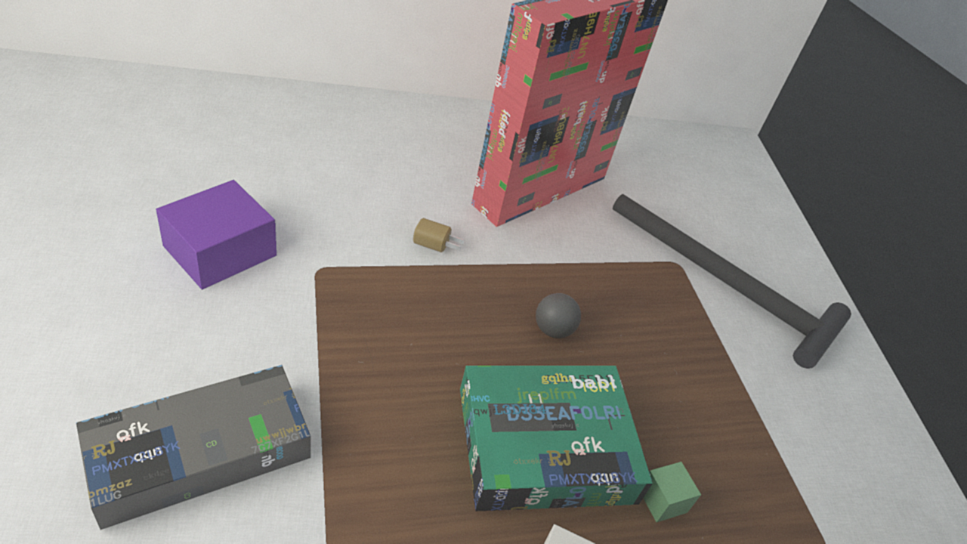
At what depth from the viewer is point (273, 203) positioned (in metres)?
0.880

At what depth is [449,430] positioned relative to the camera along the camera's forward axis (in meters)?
0.698

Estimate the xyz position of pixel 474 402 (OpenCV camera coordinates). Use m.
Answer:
(-0.009, 0.120, 0.676)

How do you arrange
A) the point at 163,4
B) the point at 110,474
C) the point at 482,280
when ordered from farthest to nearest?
the point at 163,4
the point at 482,280
the point at 110,474

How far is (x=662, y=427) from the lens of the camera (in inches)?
29.26

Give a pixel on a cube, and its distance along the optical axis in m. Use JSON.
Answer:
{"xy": [671, 492], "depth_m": 0.652}

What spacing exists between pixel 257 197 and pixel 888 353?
1750 mm

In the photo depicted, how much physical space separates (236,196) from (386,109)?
33.0 centimetres

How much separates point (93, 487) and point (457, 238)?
455 mm

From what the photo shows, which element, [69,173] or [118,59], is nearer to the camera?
[69,173]

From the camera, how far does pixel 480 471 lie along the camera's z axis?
0.629 metres

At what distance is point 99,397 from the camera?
2.172 feet

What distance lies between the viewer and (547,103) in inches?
32.21

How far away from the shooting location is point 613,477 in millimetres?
645

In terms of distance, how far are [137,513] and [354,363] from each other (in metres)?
0.232

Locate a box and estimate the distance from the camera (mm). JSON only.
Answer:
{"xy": [560, 100], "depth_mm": 831}

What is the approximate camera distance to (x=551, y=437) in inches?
26.14

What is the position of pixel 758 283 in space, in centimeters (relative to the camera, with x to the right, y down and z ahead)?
(33.4, 1.4, 88.8)

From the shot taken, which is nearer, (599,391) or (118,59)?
(599,391)
